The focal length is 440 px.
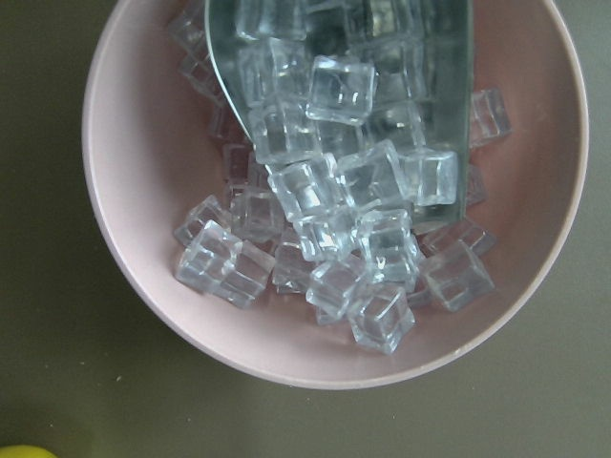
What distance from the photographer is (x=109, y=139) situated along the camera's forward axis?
7.20 inches

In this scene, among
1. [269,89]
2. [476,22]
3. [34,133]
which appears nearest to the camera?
[269,89]

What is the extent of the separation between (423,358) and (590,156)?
0.609ft

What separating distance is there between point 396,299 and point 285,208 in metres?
0.065

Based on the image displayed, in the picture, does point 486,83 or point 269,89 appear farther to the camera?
point 486,83

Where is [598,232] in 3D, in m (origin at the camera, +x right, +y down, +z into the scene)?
(0.186, 0.003, 0.281)

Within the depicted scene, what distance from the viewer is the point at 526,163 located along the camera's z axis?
208 millimetres

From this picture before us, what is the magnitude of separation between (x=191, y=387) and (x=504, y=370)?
20.4 centimetres

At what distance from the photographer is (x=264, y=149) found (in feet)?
0.607

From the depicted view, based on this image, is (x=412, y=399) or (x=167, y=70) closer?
(x=167, y=70)

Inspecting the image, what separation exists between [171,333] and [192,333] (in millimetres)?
110

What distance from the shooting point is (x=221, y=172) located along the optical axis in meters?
0.255

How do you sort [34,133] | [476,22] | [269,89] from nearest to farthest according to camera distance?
[269,89] < [476,22] < [34,133]

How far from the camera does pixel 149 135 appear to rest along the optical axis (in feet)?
0.687

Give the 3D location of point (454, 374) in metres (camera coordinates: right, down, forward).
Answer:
(0.097, 0.096, 0.288)

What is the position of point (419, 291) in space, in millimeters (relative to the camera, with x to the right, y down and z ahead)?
(55, 31, 214)

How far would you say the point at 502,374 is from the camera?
11.35 inches

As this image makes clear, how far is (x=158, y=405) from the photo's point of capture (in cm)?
28.5

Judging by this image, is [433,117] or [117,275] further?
[117,275]

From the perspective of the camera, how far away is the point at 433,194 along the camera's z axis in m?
0.185

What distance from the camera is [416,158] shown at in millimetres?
182

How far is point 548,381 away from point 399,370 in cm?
16.3

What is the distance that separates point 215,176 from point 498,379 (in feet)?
0.731
